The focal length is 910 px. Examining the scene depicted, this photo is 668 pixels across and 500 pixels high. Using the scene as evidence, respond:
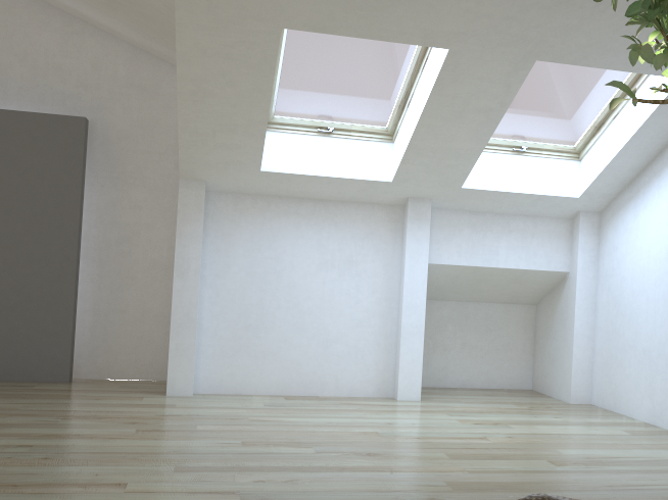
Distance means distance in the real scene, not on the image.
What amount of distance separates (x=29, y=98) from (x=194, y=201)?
1.96 metres

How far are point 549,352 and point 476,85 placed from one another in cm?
329

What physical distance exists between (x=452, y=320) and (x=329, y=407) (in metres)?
2.13

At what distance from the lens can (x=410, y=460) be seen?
502 cm

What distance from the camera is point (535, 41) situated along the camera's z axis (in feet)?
18.4

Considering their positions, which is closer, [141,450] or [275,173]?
[141,450]

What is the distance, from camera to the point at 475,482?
4.51 meters

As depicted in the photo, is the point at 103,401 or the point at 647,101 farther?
the point at 103,401

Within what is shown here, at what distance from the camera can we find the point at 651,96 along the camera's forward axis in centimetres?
637

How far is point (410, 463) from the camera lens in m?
4.94

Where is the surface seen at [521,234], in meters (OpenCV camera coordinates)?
(1.67, -0.14, 7.95)

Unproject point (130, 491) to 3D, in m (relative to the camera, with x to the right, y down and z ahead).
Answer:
(-0.89, 1.07, 4.16)

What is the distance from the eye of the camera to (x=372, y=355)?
25.4 feet

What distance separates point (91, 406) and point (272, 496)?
2910mm

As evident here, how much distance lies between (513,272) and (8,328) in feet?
14.0

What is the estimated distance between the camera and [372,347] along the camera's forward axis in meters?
7.76

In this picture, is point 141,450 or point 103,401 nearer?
point 141,450

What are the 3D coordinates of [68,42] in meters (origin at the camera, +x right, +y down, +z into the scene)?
(-2.28, -1.81, 8.35)

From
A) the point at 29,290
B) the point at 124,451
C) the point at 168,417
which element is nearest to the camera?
the point at 124,451

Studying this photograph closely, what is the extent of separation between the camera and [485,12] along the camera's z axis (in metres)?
5.38

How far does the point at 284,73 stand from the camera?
673cm

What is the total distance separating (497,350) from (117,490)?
526 cm

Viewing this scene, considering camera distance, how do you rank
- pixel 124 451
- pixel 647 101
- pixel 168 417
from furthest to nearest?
1. pixel 168 417
2. pixel 124 451
3. pixel 647 101
